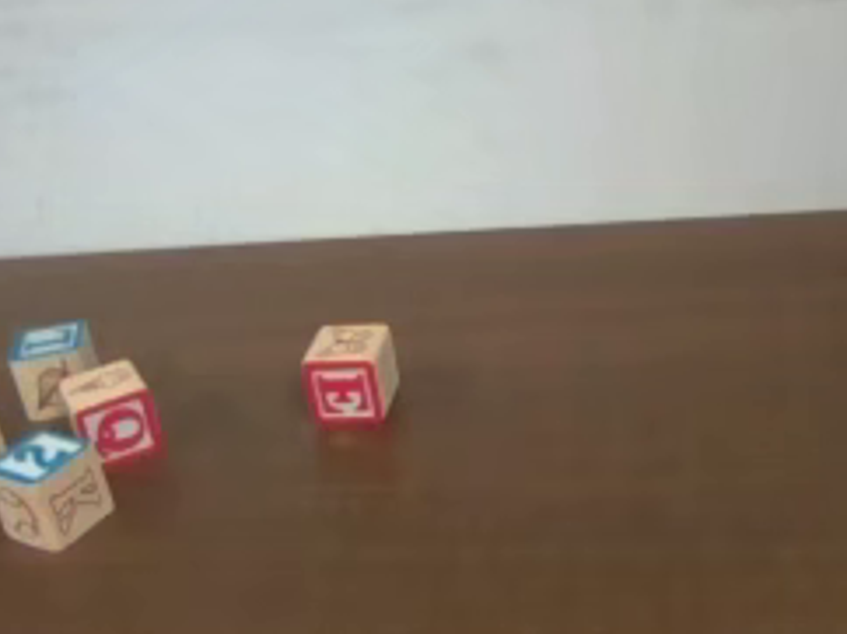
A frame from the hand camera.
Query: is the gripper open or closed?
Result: can't tell, the gripper isn't visible in this photo.
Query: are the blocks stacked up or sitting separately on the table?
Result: they're sitting on the table, not stacked.
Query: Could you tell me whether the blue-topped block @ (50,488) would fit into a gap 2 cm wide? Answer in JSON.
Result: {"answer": false}
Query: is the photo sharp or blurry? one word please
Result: blurry
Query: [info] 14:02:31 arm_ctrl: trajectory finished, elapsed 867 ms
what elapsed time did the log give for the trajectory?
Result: 867 ms
